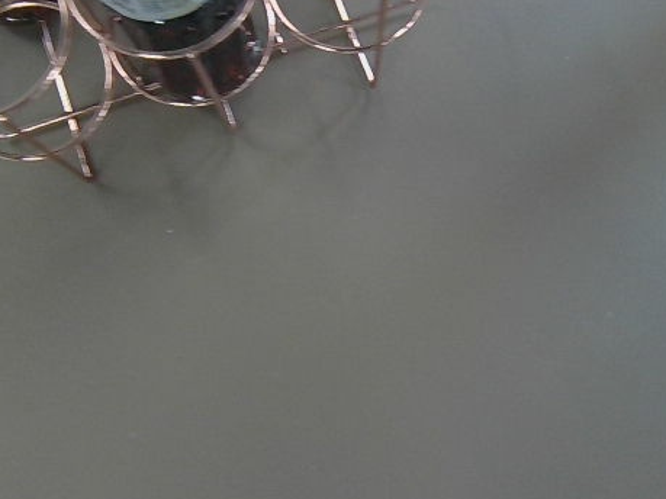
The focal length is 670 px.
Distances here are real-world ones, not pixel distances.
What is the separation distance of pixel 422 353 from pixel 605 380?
0.103 metres

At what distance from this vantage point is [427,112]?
1.300 ft

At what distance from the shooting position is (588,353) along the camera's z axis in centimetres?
37.9

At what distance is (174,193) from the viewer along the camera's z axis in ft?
1.265

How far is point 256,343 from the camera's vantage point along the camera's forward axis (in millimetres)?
375

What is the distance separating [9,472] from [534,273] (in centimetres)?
30.5

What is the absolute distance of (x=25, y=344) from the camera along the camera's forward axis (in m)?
0.371

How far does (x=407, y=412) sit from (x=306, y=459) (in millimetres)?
59

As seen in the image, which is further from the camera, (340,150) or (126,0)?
(340,150)

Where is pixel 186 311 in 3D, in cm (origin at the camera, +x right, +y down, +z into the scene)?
(-8.1, 3.4, 37.7)

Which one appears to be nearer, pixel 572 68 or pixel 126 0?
pixel 126 0

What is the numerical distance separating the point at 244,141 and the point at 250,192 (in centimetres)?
3.1

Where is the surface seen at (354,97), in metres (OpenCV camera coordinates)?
(0.013, -0.090, 0.396)

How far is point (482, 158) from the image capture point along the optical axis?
393mm

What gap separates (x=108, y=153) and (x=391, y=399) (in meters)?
0.213

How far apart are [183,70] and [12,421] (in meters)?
0.208

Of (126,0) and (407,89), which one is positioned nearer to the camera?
(126,0)

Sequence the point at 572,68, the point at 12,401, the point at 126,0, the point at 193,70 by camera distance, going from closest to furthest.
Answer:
1. the point at 126,0
2. the point at 193,70
3. the point at 12,401
4. the point at 572,68

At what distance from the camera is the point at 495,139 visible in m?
0.395

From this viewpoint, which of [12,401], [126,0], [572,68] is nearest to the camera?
[126,0]

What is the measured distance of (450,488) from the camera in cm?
36.7

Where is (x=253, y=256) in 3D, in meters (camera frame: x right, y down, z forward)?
(-0.045, 0.004, 0.382)

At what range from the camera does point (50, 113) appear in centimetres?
38.4
